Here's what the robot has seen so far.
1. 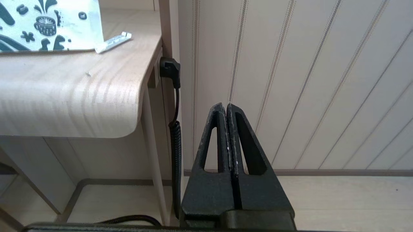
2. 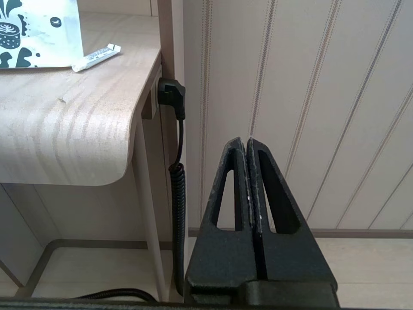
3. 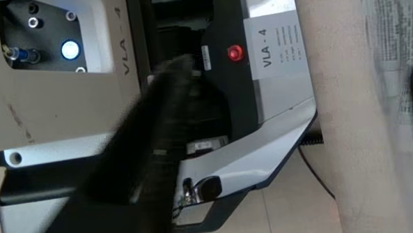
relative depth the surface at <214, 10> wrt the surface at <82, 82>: 46.8 cm
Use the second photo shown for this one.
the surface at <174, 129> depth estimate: 44.7 cm
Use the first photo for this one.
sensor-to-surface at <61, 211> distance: 82.9 cm
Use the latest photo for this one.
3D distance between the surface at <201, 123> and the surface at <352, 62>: 60.0 cm
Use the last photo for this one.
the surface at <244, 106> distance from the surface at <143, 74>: 33.5 cm
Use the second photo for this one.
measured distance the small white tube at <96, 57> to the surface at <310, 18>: 36.5 cm
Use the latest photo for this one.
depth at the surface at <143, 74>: 46.0 cm
